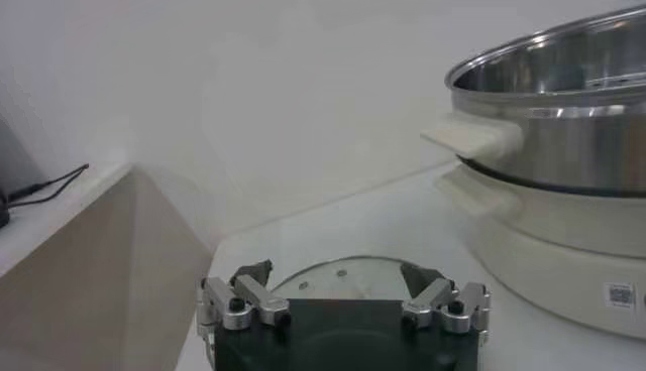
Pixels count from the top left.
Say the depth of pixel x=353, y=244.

0.52 metres

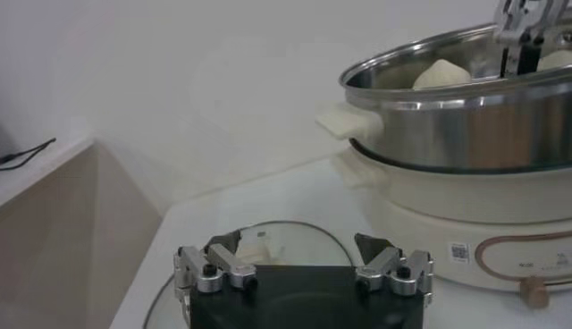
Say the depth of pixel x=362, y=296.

0.14 metres

